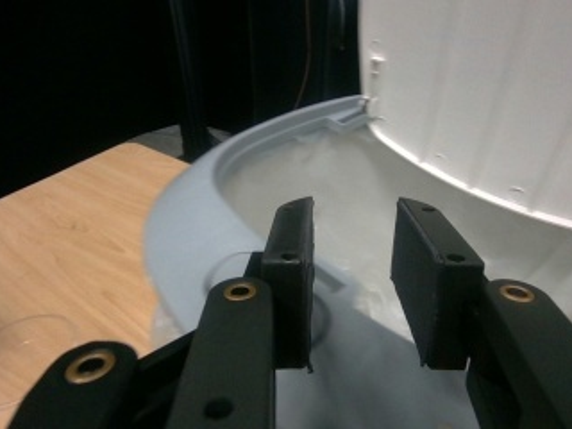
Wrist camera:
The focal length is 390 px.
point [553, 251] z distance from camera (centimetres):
20.1
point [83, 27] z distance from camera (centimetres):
126.0
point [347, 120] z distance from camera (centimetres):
22.6
